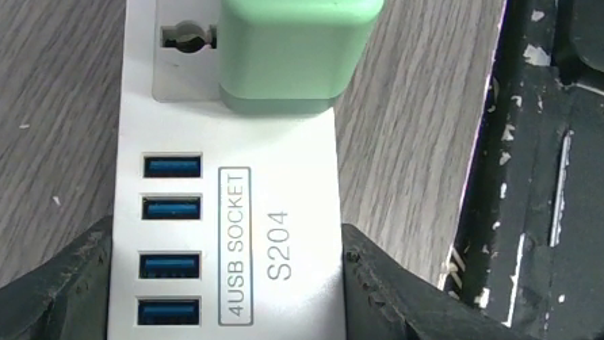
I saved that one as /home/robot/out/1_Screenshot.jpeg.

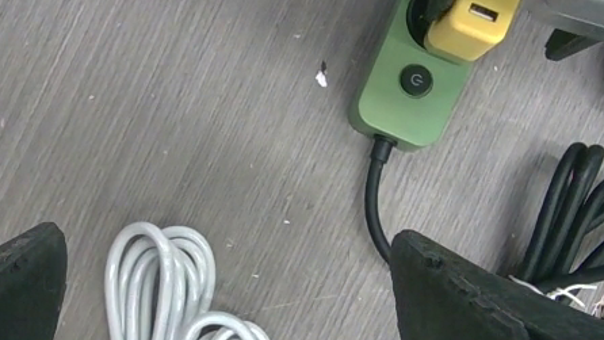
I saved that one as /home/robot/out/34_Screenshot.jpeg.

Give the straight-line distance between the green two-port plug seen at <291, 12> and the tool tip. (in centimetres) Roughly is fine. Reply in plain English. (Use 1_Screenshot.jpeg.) Measured from the fingertips, the green two-port plug seen at <291, 12> is 7 centimeters away.
